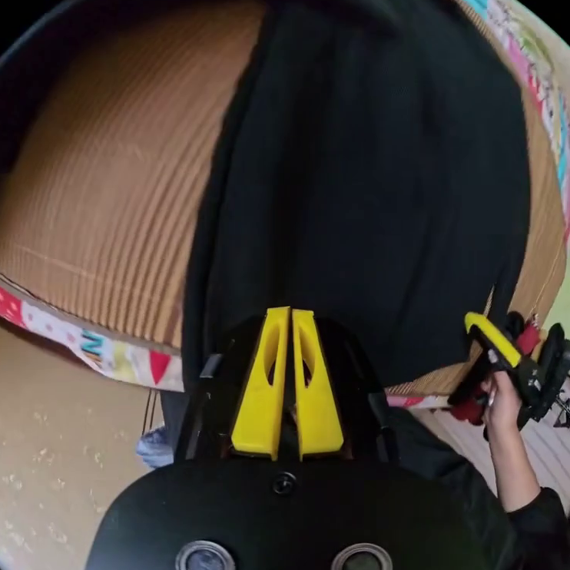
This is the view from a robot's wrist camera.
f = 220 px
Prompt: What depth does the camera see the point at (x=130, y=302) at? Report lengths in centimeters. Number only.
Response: 16.3

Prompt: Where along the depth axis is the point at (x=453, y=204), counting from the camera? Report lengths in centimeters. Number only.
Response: 22.1

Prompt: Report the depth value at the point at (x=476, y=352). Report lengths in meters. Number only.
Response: 0.443

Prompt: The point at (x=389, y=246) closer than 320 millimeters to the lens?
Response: yes

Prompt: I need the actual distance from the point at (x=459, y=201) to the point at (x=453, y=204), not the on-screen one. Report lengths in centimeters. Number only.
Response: 1.5

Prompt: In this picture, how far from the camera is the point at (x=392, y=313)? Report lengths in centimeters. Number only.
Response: 24.9

